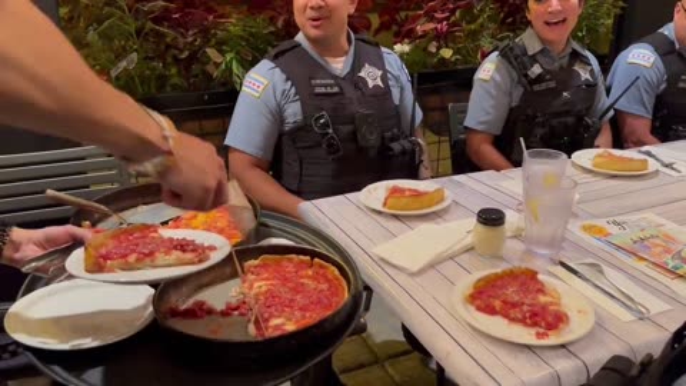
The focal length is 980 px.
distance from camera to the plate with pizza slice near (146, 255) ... 4.9 feet
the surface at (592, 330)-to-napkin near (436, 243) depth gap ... 0.8 feet
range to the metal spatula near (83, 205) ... 5.1 feet
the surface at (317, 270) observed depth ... 4.9 feet
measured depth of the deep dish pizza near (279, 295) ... 4.8 feet
